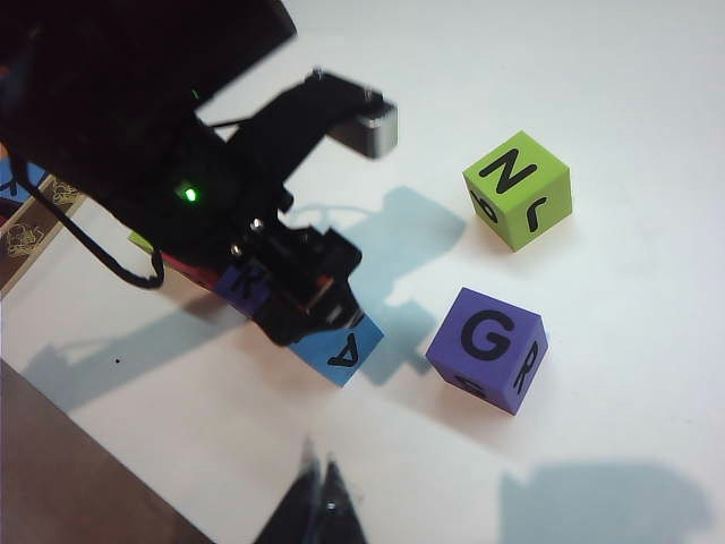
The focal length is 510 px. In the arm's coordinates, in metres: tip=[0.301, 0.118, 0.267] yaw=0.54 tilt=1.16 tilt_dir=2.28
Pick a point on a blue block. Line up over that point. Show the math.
Blue block: at (339, 347)
Where the gripper would land: below the image
Gap right in the image ≈ -0.095 m
Gap up in the image ≈ 0.130 m
Image right, in the arm's axes = (cos(yaw), sin(yaw)) = (cos(0.54), sin(0.54)) = (0.858, 0.514)
Image up, in the arm's axes = (-sin(yaw), cos(yaw)) = (-0.514, 0.858)
Move = gap right × image right + gap up × image up = -0.095 × (0.858, 0.514) + 0.130 × (-0.514, 0.858) = (-0.148, 0.063) m
Target = tip + move = (0.301, 0.118) + (-0.148, 0.063) = (0.153, 0.181) m
Distance to move = √((-0.148)² + 0.063²) = 0.161 m
Lined up before moving (within 0.02 m)? 0.161 ≥ 0.02, so no
